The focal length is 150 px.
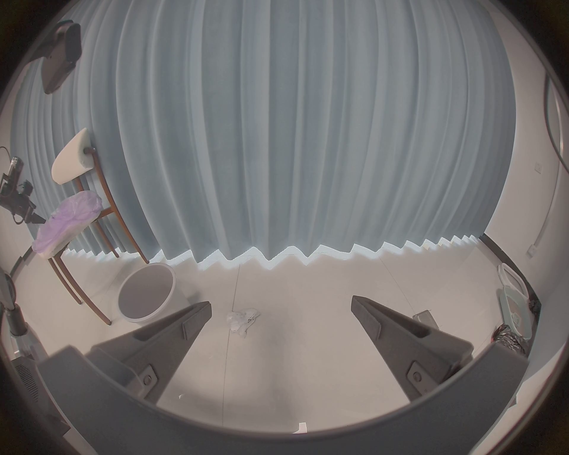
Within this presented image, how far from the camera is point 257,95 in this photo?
377 millimetres

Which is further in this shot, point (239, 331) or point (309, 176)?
point (309, 176)

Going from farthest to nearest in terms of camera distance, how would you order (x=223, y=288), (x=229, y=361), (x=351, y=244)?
1. (x=351, y=244)
2. (x=223, y=288)
3. (x=229, y=361)

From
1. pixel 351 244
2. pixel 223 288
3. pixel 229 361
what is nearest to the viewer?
pixel 229 361

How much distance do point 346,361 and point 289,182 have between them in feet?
2.250

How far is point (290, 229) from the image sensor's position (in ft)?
2.410

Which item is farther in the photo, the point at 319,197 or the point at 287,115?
the point at 319,197

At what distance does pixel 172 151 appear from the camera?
17.90 inches

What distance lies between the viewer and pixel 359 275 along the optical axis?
0.706 metres

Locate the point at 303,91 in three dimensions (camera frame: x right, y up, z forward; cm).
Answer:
(5.9, 43.8, 38.9)

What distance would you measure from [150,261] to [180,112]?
2.708 feet

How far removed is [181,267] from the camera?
73.5 centimetres

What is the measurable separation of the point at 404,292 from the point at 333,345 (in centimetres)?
43.7

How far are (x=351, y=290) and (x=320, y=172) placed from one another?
52.6cm

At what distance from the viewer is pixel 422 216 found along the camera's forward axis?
2.198 ft

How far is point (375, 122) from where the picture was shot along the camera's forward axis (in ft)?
1.410

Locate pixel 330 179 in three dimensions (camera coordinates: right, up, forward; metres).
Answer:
(0.182, 0.194, 0.586)

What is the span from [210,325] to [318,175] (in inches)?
27.80

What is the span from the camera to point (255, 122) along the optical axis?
43.4 centimetres

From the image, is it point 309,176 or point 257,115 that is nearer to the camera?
point 257,115

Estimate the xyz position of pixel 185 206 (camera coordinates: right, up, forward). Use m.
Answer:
(-0.422, 0.091, 0.580)

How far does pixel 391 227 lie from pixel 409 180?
0.266 metres

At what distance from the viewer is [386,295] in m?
0.595
